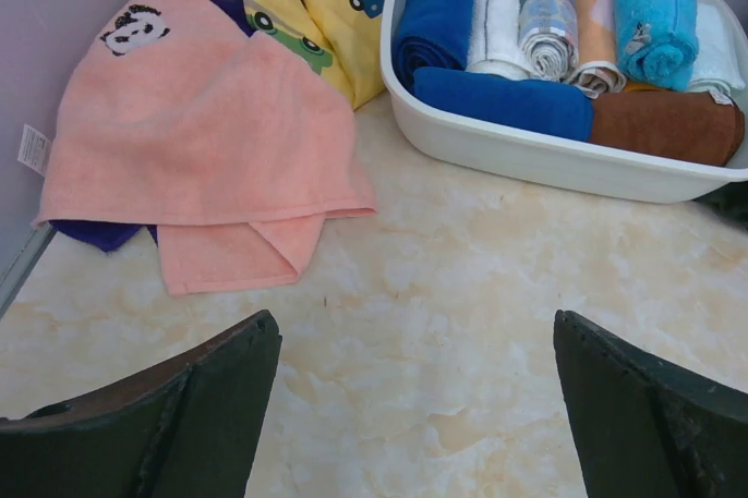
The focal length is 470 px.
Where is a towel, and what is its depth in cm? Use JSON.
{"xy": [538, 106], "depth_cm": 40.1}
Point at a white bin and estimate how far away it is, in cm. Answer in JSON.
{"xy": [525, 155], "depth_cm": 39.7}
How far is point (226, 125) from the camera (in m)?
0.345
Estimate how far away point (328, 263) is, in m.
0.375
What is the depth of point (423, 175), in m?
0.428
